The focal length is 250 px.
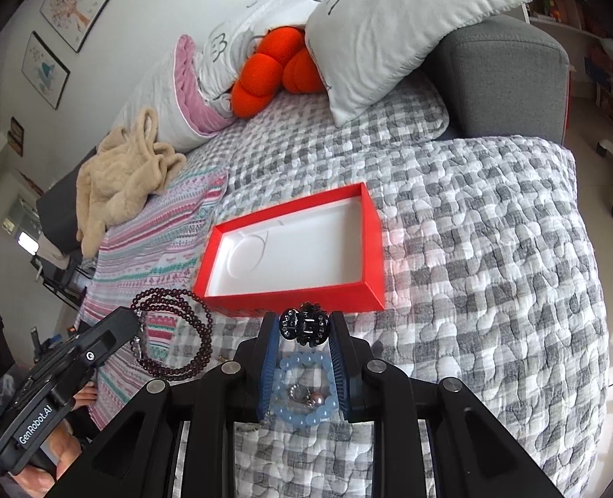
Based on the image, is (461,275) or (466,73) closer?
(461,275)

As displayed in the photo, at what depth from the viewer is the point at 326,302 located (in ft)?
0.627

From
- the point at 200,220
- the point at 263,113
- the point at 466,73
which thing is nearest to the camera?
the point at 466,73

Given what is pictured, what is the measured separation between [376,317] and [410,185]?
0.478 ft

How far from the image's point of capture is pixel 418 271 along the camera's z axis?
0.200m

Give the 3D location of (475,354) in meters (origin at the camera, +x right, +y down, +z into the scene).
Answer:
(0.123, 0.076, 0.141)

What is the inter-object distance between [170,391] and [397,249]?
20.9cm

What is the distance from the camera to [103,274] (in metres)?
0.842

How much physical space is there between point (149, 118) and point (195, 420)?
1.047 m

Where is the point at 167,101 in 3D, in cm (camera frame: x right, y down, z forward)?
(-50.9, -54.4, 70.6)

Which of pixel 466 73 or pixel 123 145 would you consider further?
pixel 123 145

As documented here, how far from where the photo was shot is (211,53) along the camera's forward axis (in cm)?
64.7

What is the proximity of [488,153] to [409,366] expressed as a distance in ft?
0.789

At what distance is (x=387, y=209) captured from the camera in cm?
24.9

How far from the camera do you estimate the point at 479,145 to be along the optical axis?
0.228m

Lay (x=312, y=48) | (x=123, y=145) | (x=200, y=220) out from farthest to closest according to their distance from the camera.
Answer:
(x=123, y=145)
(x=200, y=220)
(x=312, y=48)

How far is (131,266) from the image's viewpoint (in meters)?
0.660

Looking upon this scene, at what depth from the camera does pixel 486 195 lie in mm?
195

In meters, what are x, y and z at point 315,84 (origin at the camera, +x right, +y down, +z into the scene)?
(0.021, -0.383, 0.498)

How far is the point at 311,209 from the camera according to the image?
0.235m

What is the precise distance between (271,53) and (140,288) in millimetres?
699

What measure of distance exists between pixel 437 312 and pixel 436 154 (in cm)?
18.8

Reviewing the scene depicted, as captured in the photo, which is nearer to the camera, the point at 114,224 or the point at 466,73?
the point at 466,73
